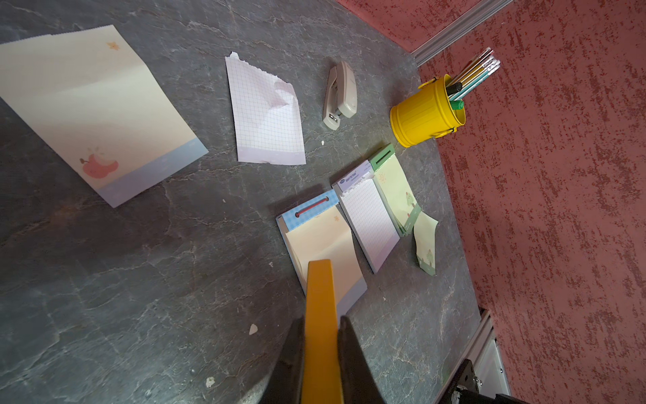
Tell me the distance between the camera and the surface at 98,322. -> 156 millimetres from the camera.
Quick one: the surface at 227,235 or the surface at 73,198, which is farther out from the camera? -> The more distant is the surface at 227,235.
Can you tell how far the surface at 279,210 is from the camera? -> 269 millimetres, roughly.
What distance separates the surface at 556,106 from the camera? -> Somewhere near 513 millimetres.
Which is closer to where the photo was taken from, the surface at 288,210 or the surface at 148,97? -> The nearer one is the surface at 148,97.
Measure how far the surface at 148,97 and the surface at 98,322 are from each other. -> Around 171 millimetres, point to point.
